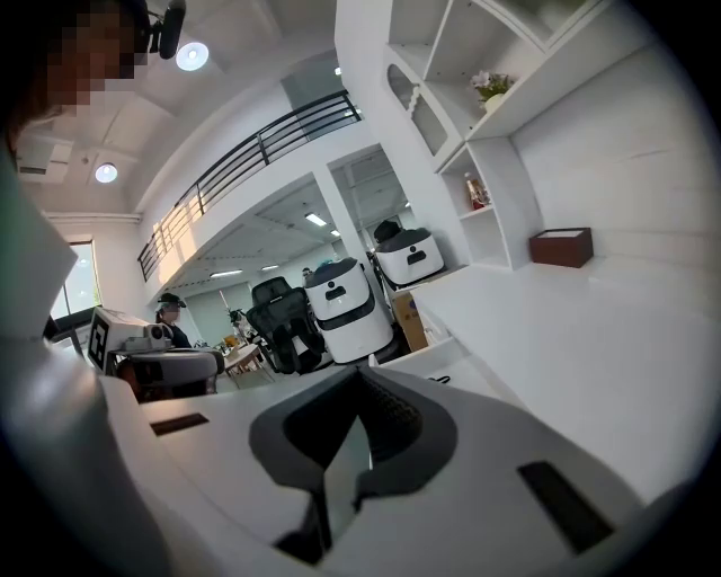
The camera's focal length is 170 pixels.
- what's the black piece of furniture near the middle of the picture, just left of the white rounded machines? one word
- chair
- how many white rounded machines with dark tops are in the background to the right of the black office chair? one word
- two
- How long would a straight line from the drawer at pixel 434,358 to the surface at 439,224 be? Use a full sentence.
- The drawer at pixel 434,358 and the surface at 439,224 are 1.41 m apart.
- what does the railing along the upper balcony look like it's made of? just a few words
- dark painted metal
